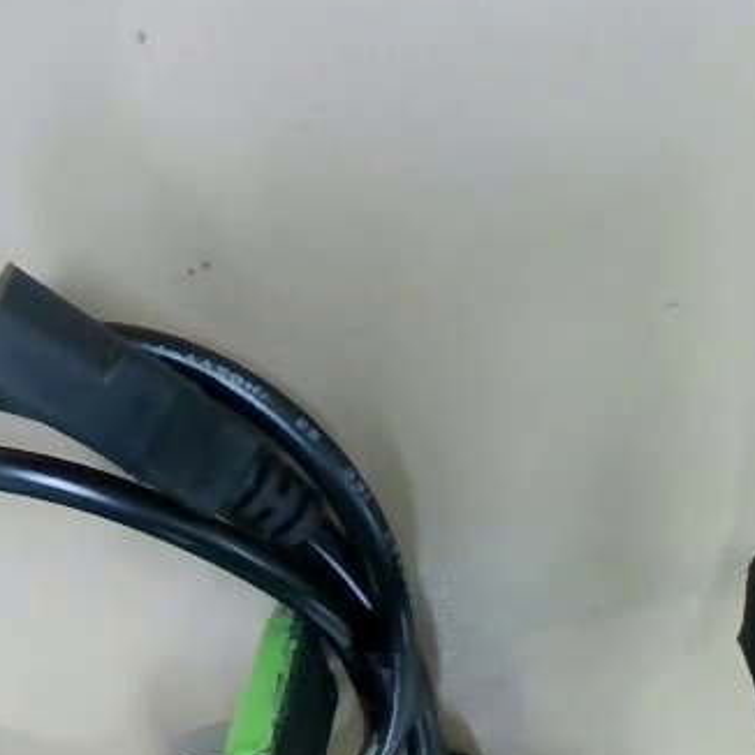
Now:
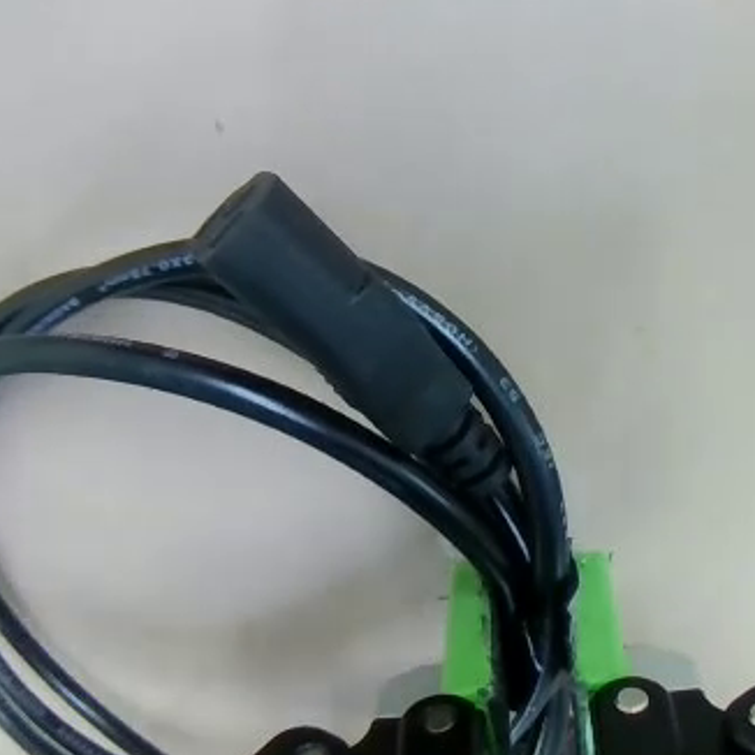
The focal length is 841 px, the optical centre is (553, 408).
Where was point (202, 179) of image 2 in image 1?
[121, 105]
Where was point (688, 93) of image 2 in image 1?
[749, 9]
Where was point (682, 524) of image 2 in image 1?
[717, 546]
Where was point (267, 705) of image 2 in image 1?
out of view
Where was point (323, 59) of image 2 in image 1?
out of view
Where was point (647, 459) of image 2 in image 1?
[679, 468]
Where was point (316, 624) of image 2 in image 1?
hidden
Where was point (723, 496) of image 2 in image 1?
out of view
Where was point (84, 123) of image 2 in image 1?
out of view
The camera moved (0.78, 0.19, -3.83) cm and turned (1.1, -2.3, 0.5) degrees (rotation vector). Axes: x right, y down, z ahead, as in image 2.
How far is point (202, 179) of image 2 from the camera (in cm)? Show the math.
Same point in image 1: (121, 105)
Lens distortion: too large to triangulate
Estimated depth: about 15.1 cm
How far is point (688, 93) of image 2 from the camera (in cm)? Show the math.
Same point in image 1: (749, 9)
Lens distortion: too large to triangulate
Estimated depth: about 15.6 cm
